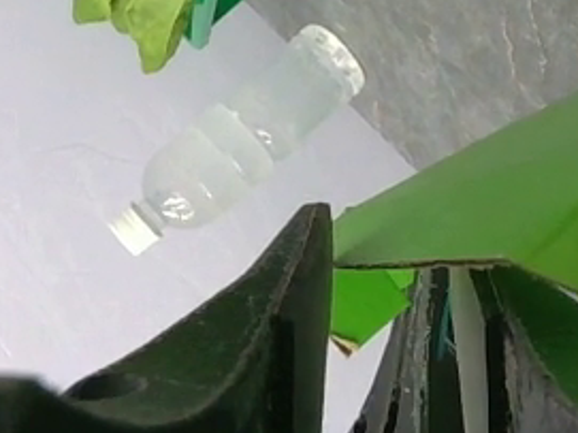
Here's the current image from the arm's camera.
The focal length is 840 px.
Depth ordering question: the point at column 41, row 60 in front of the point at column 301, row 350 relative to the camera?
No.
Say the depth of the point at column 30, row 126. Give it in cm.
78.5
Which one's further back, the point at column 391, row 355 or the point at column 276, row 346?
point at column 391, row 355
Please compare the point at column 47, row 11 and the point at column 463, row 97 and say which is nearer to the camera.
point at column 463, row 97
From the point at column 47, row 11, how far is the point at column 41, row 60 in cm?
4.7
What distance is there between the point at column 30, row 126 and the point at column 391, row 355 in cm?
59.9
